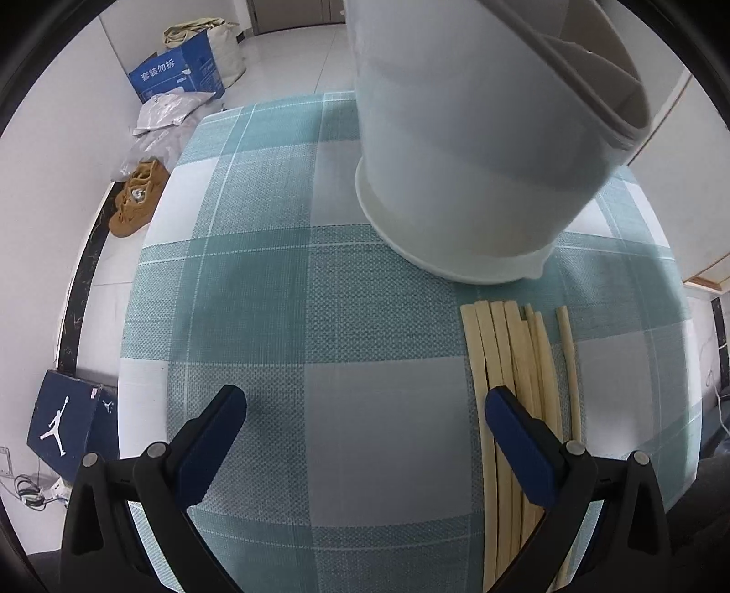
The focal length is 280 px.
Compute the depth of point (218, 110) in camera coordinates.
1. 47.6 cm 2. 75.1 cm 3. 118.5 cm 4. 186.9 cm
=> 2.
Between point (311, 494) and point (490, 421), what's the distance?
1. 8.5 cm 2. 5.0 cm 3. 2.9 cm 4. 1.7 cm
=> 1.
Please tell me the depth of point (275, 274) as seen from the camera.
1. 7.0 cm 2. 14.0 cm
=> 2.
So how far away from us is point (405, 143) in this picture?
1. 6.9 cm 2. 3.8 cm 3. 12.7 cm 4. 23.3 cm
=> 1.
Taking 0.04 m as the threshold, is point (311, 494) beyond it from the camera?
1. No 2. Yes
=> 2.
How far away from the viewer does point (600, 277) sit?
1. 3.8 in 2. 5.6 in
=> 2.
